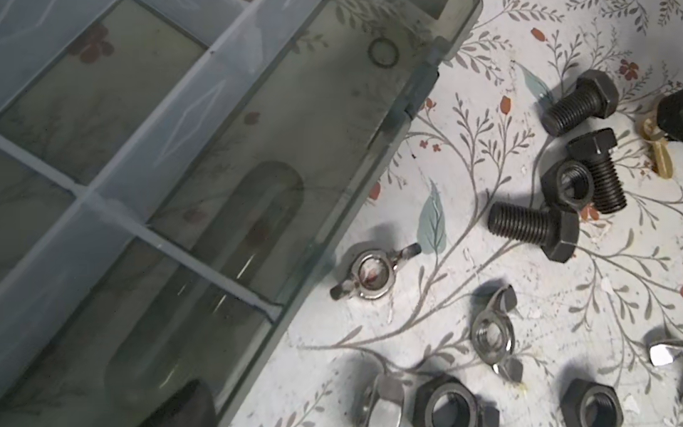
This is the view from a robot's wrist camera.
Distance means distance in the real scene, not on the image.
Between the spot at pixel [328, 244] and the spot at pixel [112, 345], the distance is 80 mm.
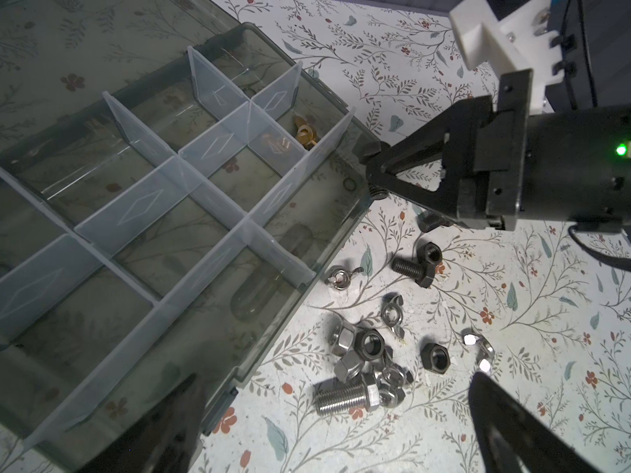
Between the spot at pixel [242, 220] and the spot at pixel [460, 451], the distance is 268 mm.
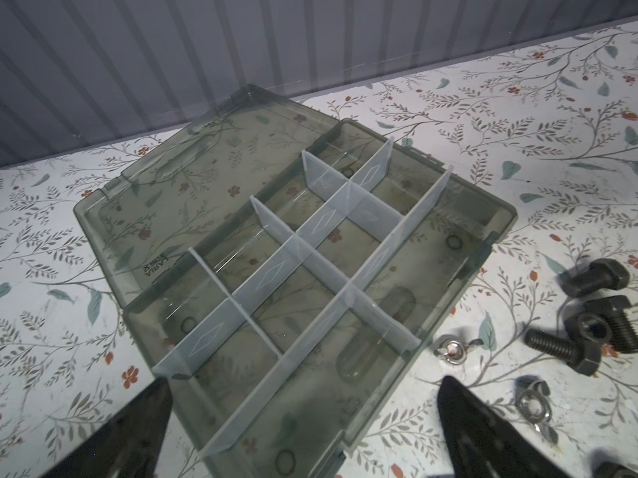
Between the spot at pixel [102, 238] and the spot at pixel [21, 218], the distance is 143 mm.
